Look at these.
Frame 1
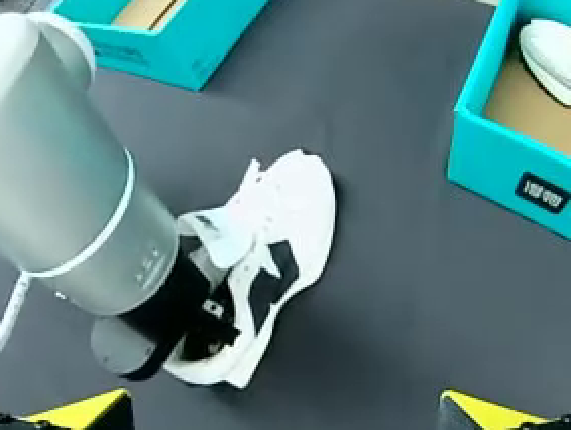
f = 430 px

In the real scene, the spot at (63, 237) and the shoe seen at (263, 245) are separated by 28.2 cm, point to point.
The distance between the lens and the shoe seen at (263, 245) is 46.3 cm.
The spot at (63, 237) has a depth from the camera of 19.7 cm.
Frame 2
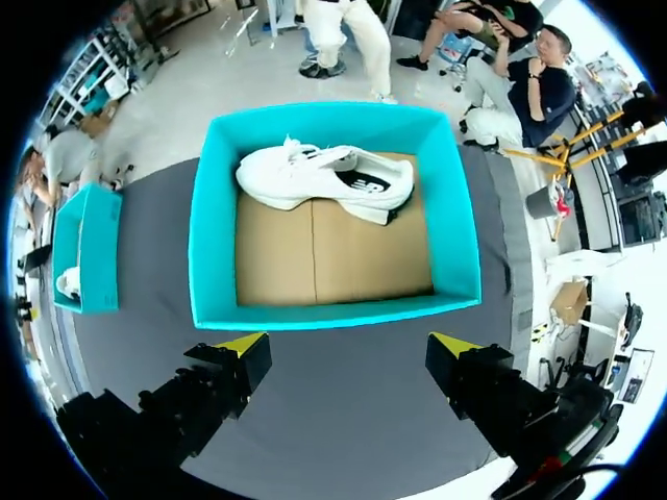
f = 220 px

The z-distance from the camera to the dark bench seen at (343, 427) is 34.4 cm.
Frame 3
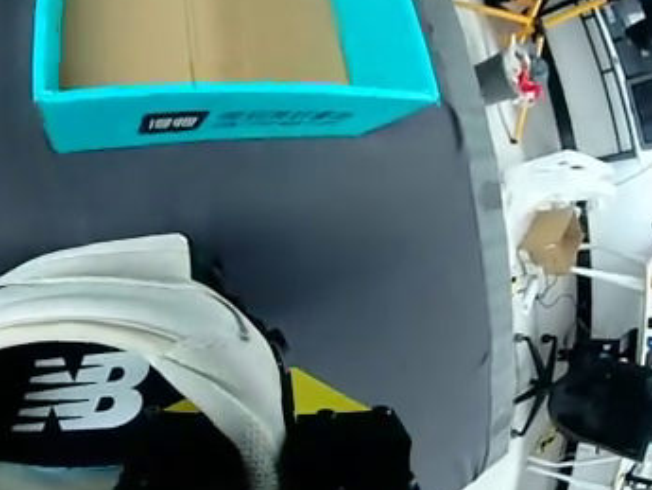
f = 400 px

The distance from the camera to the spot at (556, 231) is 191.4 cm.
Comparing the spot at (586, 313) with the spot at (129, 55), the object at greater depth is the spot at (586, 313).
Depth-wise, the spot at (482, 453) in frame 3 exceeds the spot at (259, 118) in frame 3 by 31.2 cm.
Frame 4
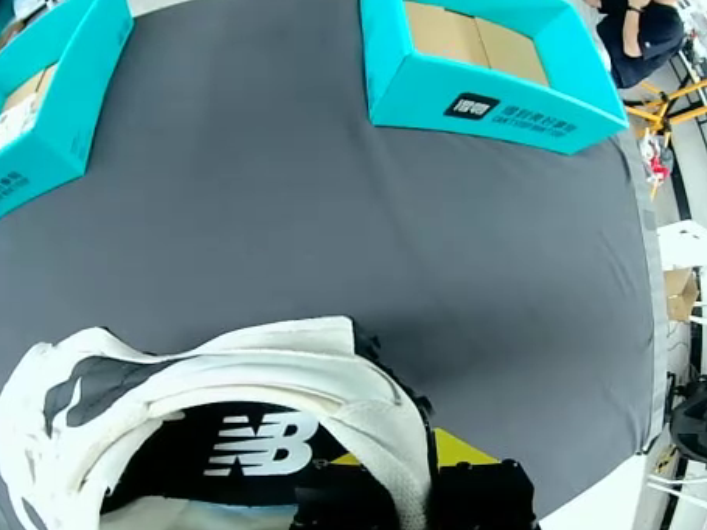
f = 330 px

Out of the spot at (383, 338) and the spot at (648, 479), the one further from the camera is the spot at (648, 479).
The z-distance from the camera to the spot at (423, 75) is 29.7 cm.
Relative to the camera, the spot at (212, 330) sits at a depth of 33.2 cm.
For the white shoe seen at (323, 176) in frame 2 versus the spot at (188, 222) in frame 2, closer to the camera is the white shoe seen at (323, 176) in frame 2.
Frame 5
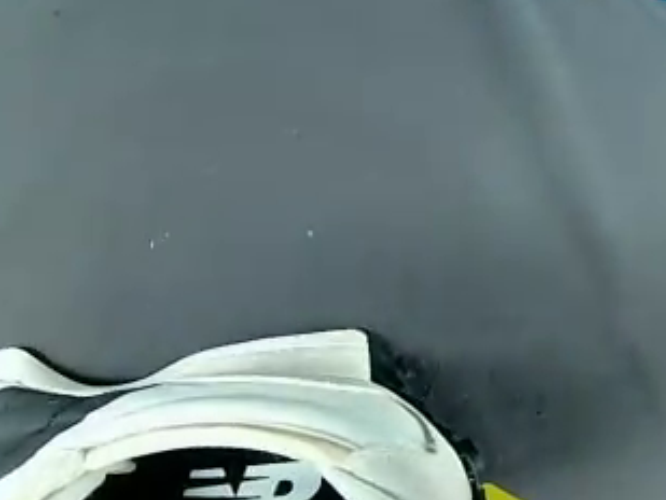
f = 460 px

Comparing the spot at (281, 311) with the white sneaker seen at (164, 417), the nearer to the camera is the white sneaker seen at (164, 417).
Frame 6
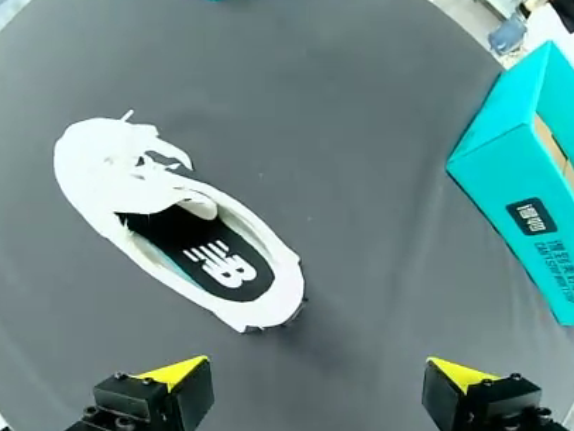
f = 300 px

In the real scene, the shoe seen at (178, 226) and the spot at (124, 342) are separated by 13.7 cm, point to point.
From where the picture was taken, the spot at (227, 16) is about 33.9 cm away.
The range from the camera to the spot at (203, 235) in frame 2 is 24.8 cm.
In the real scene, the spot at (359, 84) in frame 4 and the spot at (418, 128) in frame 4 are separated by 10.3 cm, point to point.
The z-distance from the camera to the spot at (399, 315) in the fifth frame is 17.3 cm.
